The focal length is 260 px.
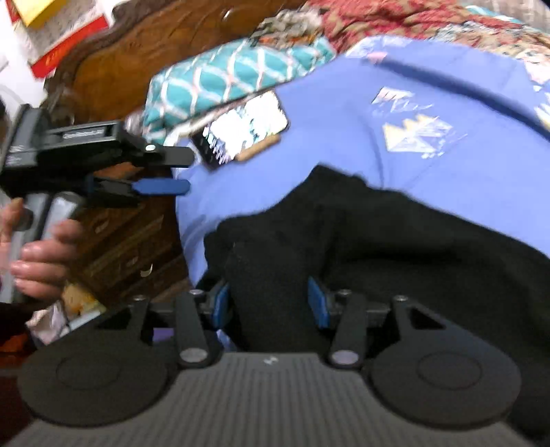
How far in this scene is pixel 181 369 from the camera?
5.3cm

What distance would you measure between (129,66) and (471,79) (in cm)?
103.9

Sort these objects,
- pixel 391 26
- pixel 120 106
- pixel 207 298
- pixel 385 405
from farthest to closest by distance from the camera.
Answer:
pixel 120 106 → pixel 391 26 → pixel 207 298 → pixel 385 405

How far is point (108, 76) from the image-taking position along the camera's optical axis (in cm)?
67.0

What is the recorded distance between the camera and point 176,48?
28.03 inches

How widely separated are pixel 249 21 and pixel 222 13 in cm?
10.8

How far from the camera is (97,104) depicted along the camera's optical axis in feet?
2.34

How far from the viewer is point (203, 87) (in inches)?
23.57

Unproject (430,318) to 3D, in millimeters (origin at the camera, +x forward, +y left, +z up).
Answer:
(71, -53, -31)

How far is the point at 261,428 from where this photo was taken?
0.119ft

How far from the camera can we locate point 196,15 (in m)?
0.65

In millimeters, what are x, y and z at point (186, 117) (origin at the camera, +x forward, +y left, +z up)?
(610, 241, 297)

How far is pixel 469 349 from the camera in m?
0.05

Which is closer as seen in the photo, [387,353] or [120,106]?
[387,353]

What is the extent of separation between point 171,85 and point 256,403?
75.5cm

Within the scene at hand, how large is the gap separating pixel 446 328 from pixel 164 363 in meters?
0.08

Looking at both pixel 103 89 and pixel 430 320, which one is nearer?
pixel 430 320
